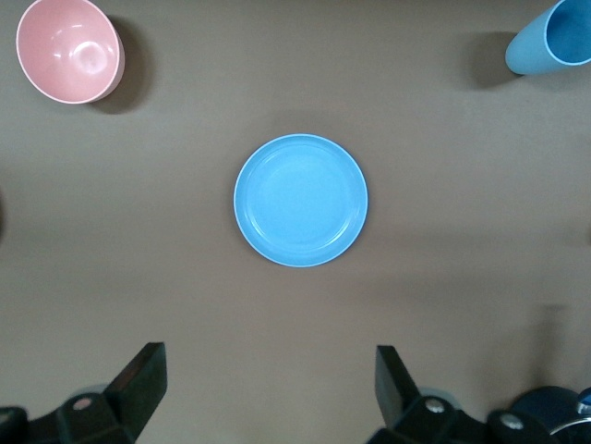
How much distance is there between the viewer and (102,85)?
0.508 m

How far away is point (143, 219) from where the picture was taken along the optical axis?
560 millimetres

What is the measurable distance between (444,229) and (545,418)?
329 millimetres

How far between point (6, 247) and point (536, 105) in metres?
0.848

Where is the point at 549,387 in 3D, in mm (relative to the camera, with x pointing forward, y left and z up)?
(601, -428, -278)

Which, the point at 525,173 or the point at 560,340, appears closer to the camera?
the point at 525,173

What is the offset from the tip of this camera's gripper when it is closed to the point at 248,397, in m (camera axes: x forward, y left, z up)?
(0.450, 0.074, -0.240)

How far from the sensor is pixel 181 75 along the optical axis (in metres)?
0.520

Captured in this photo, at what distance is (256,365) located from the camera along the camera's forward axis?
0.602 meters

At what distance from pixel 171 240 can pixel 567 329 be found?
66.2 cm

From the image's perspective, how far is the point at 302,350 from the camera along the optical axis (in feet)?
1.957

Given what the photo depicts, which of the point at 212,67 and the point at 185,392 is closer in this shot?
the point at 212,67

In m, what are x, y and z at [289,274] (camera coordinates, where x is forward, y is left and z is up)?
(0.574, 0.013, -0.081)

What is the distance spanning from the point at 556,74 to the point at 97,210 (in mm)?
718

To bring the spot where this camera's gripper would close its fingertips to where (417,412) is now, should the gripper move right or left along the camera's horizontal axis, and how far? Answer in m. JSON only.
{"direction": "right", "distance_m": 0.045}

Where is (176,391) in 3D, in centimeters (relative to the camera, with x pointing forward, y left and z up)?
(61.3, 20.9, -29.0)

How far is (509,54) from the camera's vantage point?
1.634 ft

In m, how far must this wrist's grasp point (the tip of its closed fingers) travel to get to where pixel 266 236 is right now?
0.394

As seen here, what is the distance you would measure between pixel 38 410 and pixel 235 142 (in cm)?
58.3

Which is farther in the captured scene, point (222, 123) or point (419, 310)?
point (419, 310)

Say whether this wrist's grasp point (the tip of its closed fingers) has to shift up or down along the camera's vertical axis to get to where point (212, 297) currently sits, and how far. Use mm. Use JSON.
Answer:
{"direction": "down", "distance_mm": 60}

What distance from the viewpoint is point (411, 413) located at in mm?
103

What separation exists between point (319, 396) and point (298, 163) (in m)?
0.396

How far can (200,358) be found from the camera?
0.602 m

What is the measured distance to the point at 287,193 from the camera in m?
0.546
